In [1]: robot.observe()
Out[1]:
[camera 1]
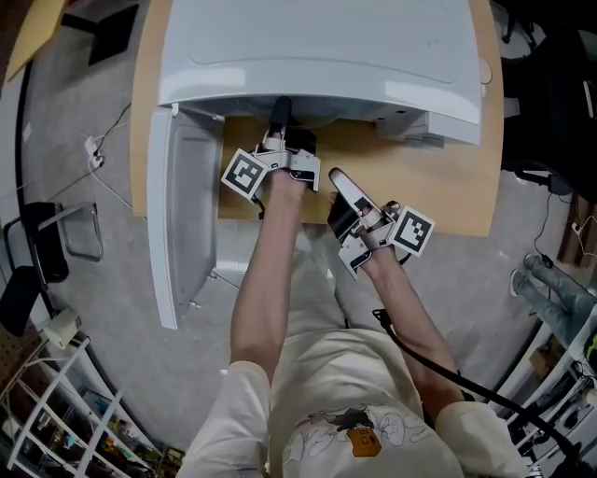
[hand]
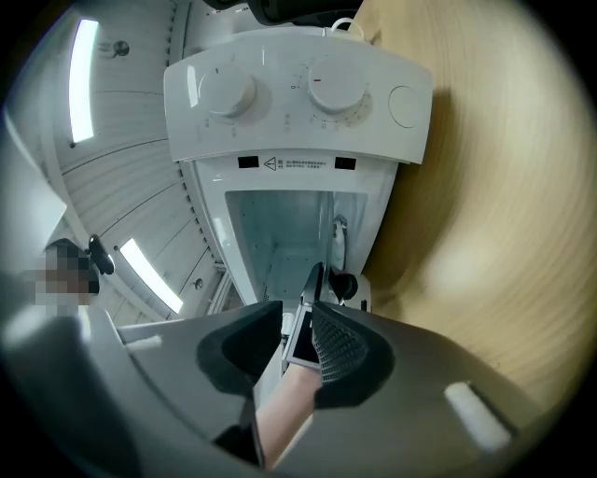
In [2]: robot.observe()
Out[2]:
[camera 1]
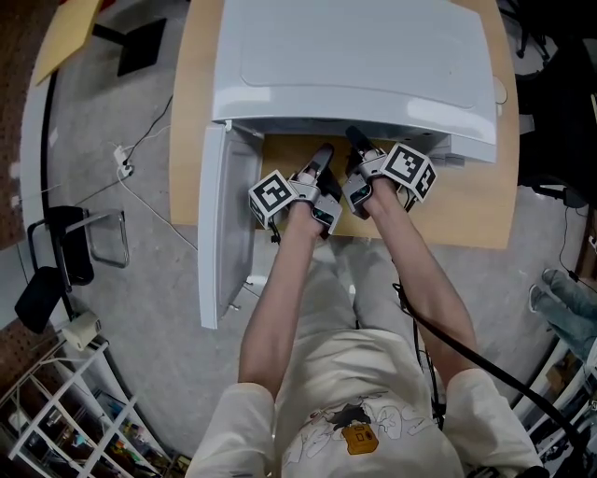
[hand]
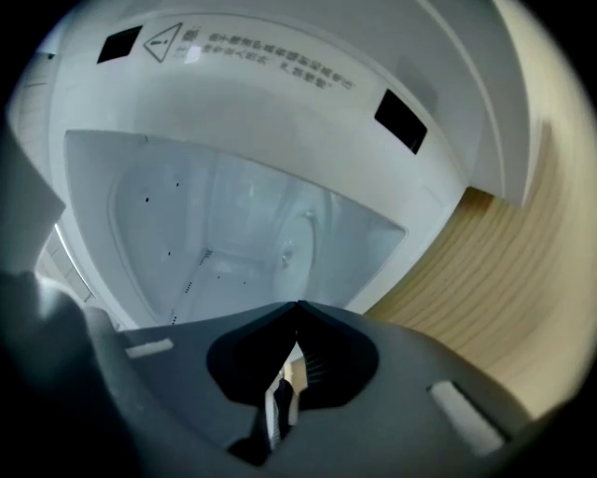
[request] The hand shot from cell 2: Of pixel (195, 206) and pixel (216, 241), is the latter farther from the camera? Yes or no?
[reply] yes
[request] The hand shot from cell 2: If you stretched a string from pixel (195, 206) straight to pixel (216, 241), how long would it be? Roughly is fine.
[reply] 11 cm
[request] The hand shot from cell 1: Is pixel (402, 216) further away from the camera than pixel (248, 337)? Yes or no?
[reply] yes
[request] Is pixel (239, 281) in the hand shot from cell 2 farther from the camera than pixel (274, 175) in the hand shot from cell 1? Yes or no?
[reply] yes
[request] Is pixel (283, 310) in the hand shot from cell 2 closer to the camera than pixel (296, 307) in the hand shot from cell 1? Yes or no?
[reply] yes
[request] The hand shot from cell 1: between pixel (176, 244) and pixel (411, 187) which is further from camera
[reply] pixel (176, 244)
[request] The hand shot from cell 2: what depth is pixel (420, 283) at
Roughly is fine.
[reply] 8 cm
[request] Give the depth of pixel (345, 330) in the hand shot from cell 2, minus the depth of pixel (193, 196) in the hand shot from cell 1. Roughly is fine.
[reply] -235 cm
